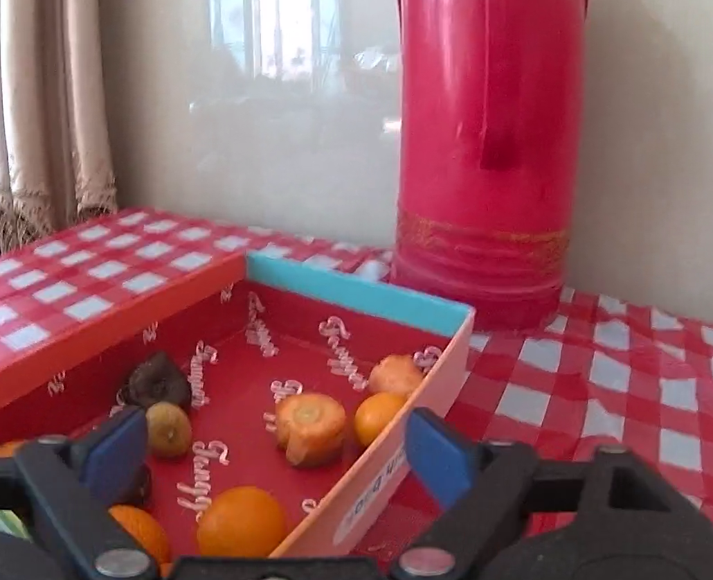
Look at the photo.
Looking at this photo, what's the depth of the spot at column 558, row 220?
35.8 cm.

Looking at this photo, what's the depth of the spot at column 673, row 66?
36.2 cm.

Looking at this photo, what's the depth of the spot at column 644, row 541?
5.8 cm.

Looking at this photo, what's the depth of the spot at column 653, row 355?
34.3 cm.

